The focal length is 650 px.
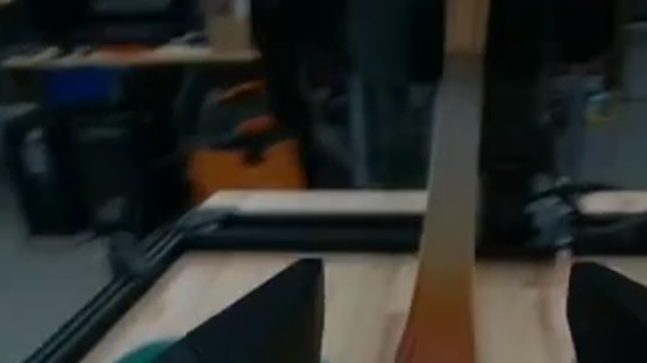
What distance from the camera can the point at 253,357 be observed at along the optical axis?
0.233ft

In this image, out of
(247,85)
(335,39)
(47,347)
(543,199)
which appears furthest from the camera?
(247,85)

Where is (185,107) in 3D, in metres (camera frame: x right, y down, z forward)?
(-0.630, -0.344, 3.108)

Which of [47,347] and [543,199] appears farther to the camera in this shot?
[543,199]

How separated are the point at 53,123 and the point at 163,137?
46.2 centimetres

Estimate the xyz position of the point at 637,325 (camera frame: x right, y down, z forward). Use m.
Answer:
(0.040, 0.018, 0.078)

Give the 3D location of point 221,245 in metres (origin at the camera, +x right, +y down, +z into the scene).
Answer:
(-0.113, 0.073, 0.752)

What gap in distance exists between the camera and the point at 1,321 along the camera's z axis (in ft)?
7.947

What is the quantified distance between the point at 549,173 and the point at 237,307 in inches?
25.11

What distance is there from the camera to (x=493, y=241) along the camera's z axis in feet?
2.218

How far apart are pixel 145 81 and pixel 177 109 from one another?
188 mm

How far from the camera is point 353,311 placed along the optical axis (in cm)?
59.7

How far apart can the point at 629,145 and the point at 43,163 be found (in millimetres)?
3030

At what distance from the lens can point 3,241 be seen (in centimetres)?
312.4

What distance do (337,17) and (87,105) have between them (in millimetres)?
3195

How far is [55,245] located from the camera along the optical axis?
9.920 ft

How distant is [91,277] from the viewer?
2706 millimetres

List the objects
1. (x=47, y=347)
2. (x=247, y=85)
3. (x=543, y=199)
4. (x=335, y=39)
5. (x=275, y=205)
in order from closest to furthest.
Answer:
(x=335, y=39)
(x=47, y=347)
(x=543, y=199)
(x=275, y=205)
(x=247, y=85)

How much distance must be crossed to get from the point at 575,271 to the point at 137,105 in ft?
10.015

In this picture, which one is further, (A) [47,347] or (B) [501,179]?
(B) [501,179]

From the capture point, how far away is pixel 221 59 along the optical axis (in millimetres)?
2790

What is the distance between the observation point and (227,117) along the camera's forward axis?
2961mm

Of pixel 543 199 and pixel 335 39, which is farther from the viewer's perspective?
pixel 543 199
